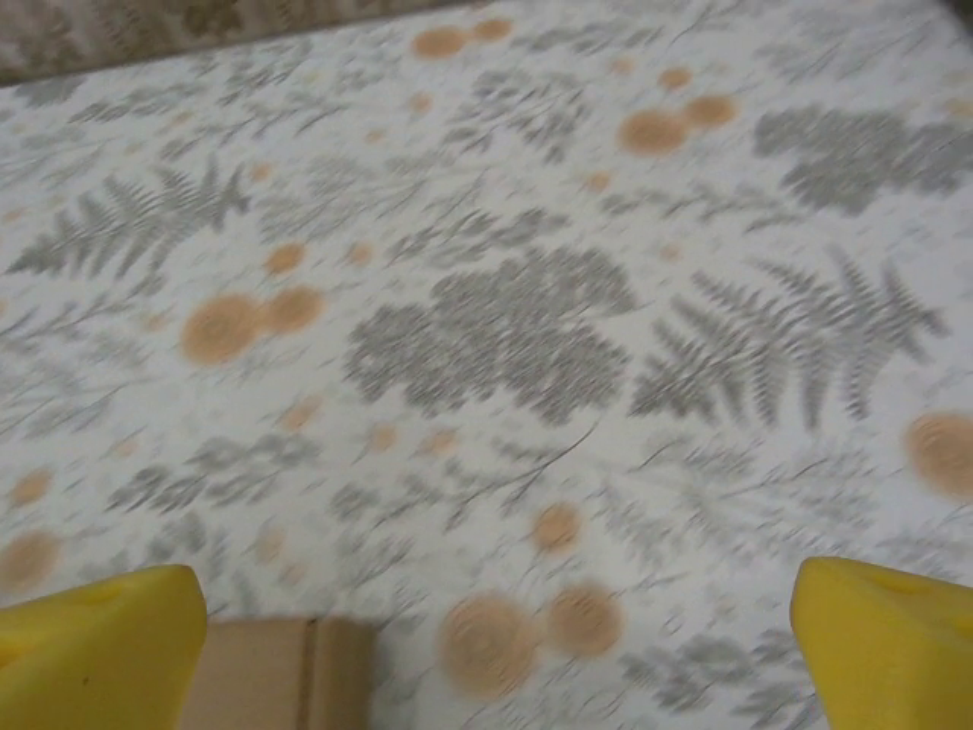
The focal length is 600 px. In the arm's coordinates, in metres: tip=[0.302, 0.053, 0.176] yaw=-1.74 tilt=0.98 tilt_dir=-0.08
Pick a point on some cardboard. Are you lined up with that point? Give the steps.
Cardboard: pixel (289, 672)
Going straight down, the gripper lands at: (549, 664)
Error right in the picture ≈ -0.083 m
Error up in the picture ≈ -0.005 m
Picture right, in the arm's axes = (cos(yaw), sin(yaw)) = (cos(-1.74), sin(-1.74)) = (-0.168, -0.986)
Picture up, in the arm's axes = (-sin(yaw), cos(yaw)) = (0.986, -0.168)
Move = error right × picture right + error up × picture up = -0.083 × (-0.168, -0.986) + (-0.005) × (0.986, -0.168) = (0.009, 0.083) m
Target = tip + move = (0.302, 0.053) + (0.009, 0.083) = (0.311, 0.136) m
Distance to move = √(0.009² + 0.083²) = 0.083 m
Lined up (within 0.02 m)? 0.083 ≥ 0.02, so no
